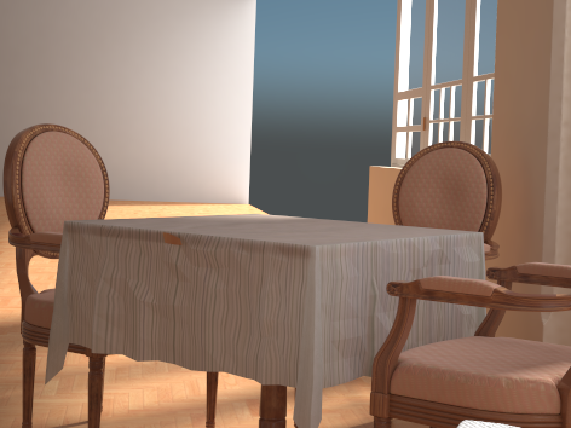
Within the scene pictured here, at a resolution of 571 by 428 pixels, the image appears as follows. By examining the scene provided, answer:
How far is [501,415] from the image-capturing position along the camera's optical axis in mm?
2173

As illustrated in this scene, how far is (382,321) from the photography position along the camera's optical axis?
8.08 ft

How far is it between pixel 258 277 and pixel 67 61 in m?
15.4

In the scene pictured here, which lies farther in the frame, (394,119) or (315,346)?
(394,119)

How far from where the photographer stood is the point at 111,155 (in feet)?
56.8

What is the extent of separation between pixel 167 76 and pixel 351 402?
14.0 metres

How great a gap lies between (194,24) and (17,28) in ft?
9.09

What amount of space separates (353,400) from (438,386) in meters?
1.61

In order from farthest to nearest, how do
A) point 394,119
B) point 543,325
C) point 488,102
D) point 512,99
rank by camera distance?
point 394,119 > point 488,102 > point 512,99 > point 543,325

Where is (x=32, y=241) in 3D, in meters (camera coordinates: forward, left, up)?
(3.01, 0.70, -0.07)

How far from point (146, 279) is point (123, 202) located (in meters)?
14.3

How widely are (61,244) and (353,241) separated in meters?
0.93

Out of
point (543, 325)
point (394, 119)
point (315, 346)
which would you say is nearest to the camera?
point (315, 346)

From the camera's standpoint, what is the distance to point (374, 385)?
2332 millimetres

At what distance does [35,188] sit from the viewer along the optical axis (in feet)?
10.5

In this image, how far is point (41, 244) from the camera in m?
2.99

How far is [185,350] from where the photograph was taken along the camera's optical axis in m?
2.46

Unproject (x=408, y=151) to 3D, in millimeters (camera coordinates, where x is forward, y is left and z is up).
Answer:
(6997, -805, 409)

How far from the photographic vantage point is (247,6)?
17.4m

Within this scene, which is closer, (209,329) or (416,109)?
(209,329)

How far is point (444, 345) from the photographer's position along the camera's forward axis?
8.28ft

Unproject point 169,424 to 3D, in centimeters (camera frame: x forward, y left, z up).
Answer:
(341, 36, -66)

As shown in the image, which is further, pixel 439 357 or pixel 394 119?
pixel 394 119
